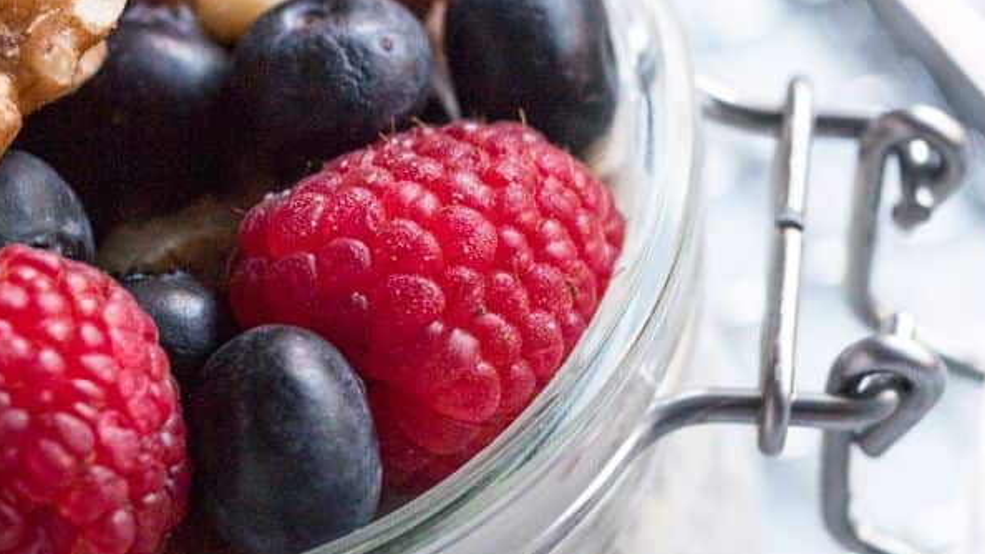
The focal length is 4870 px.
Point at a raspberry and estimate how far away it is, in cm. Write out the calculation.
Position in the image: (436, 279)
Opposite edges: (236, 312), (621, 246)
Apparent span = √((621 − 236)² + (312 − 246)²) = 391 px
Real span ≈ 2.5 cm
Depth = focal length × real span / apparent span = 4870 × 2.5 / 391 = 31.1 cm
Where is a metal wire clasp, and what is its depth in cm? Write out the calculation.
Position in the image: (889, 332)
Opposite edges: (800, 75), (859, 553)
Apparent span = √((859 − 800)² + (553 − 75)²) = 482 px
Real span ≈ 3.4 cm
Depth = focal length × real span / apparent span = 4870 × 3.4 / 482 = 34.4 cm
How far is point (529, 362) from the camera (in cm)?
32.0
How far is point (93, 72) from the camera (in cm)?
32.3
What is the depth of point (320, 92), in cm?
32.3
